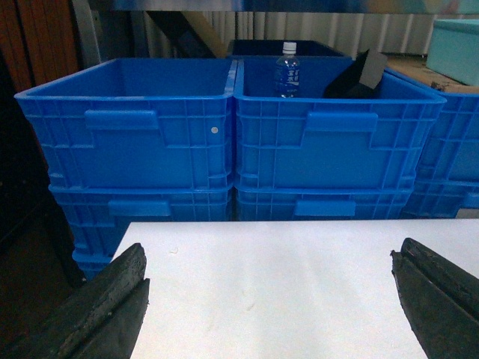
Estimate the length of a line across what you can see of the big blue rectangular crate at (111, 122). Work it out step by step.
Real span ≈ 30.3 cm
Endpoints: (30, 122), (231, 124)
Span in pixels = √((231 - 30)² + (124 - 122)²) = 201 px
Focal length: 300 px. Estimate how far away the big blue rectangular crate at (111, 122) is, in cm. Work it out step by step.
Depth = focal length × real span / span in pixels = 300 × 30.3 / 201 = 45.2 cm
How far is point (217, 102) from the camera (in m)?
0.43
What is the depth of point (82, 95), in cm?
58.9
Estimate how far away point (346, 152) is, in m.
0.48
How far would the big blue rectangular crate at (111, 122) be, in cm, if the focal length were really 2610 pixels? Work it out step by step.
Depth = focal length × real span / span in pixels = 2610 × 30.3 / 201 = 393.4 cm
